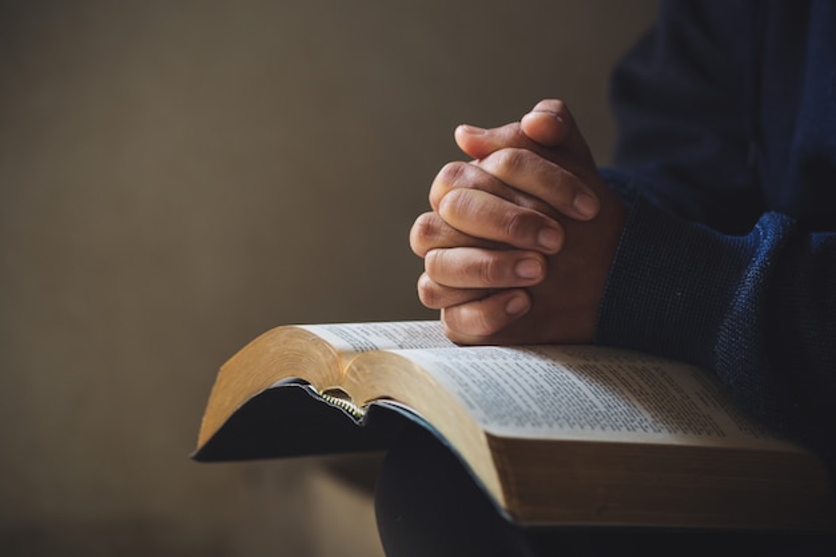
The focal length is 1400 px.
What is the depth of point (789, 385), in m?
0.651
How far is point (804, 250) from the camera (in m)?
0.673
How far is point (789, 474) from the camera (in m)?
0.619
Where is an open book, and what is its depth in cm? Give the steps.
Pixel: (520, 424)
Edge pixels: (221, 370), (829, 482)
Size in pixels = sqrt((829 - 221)^2 + (482 - 370)^2) = 618 px
Real size: about 27.0 cm
Distance from the camera = focal length * real size / size in pixels = 1400 * 27.0 / 618 = 61.2 cm
